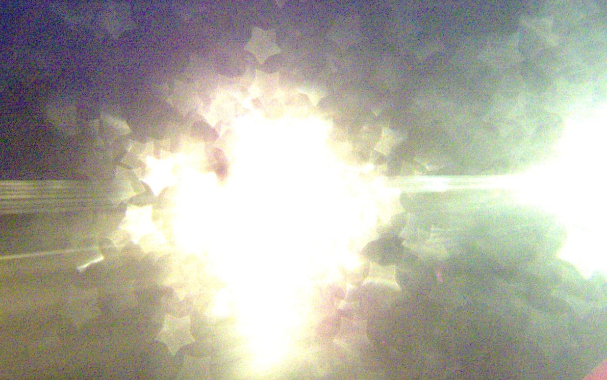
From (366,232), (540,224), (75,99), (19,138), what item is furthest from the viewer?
(75,99)

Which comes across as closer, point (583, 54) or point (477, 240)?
point (583, 54)

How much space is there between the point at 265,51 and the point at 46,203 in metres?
10.7

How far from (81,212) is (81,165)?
3903 mm

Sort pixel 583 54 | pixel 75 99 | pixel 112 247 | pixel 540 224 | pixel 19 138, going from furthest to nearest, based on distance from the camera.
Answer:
pixel 75 99 → pixel 19 138 → pixel 540 224 → pixel 112 247 → pixel 583 54

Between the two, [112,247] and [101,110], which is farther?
[101,110]

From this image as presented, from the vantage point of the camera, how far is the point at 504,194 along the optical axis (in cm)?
2808

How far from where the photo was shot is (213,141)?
2098cm

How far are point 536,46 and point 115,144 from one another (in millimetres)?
14777

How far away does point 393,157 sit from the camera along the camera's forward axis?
89.8 feet

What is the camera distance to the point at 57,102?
14111 mm

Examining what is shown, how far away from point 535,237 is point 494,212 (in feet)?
18.2

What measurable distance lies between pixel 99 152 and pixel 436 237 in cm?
1202

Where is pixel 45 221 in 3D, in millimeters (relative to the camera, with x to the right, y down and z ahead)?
(-6167, 744, 11084)

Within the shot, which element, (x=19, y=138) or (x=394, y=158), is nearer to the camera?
(x=19, y=138)

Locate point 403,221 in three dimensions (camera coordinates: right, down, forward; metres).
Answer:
(2.64, 0.80, 13.46)

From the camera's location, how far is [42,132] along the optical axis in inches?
563

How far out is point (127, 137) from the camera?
17.3 m

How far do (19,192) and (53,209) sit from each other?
842mm

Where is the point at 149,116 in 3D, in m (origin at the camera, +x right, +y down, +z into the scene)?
(-5.56, -2.56, 16.97)

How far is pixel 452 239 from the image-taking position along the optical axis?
409 inches

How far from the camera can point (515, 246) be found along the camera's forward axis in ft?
31.9

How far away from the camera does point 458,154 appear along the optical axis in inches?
1277
